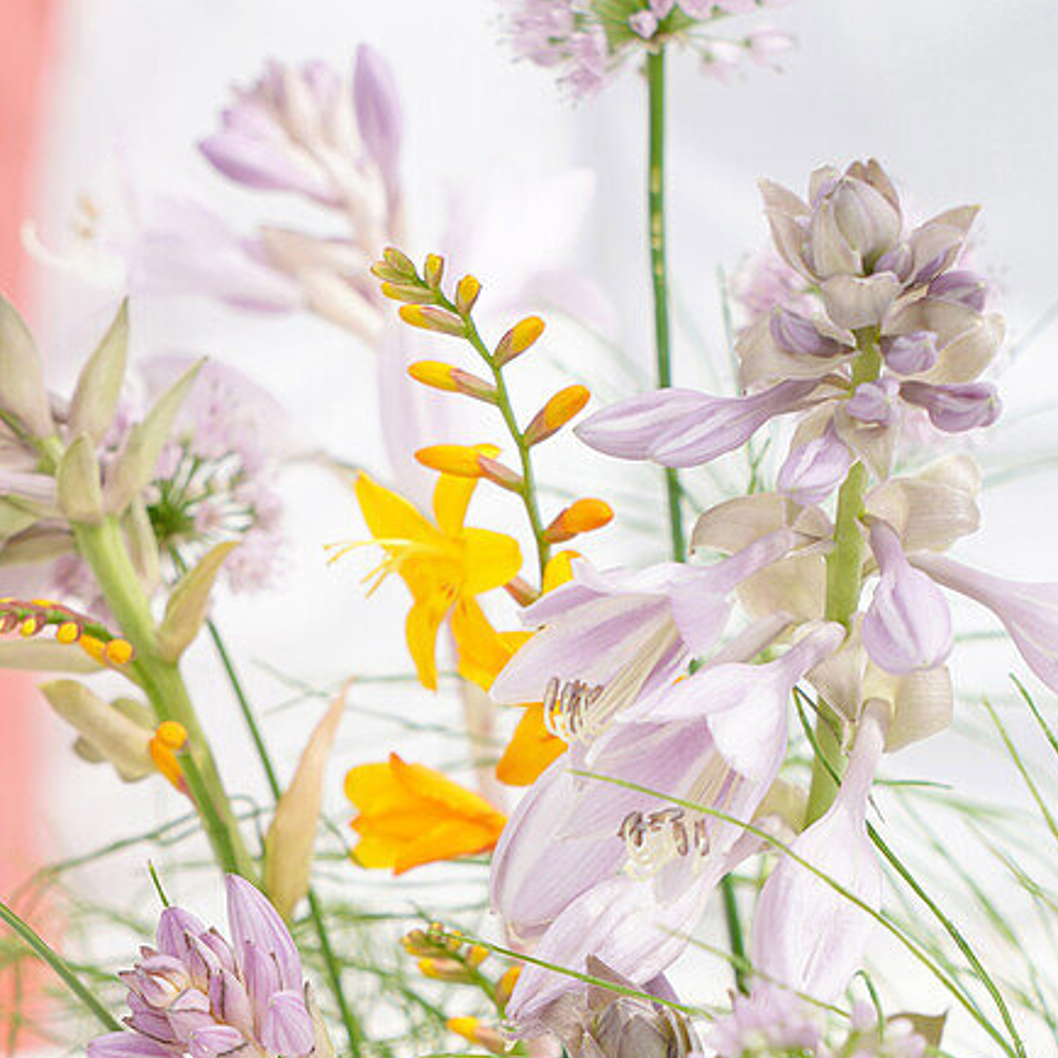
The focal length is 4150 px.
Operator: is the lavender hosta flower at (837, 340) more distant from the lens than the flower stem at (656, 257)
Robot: no
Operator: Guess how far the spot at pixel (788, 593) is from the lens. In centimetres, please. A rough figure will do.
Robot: 71
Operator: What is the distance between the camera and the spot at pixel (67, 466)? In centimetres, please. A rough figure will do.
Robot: 78
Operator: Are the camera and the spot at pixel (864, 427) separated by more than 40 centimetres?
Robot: yes
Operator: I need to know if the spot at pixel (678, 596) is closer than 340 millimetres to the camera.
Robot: no
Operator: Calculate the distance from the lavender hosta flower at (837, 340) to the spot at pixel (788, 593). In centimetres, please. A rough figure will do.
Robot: 5
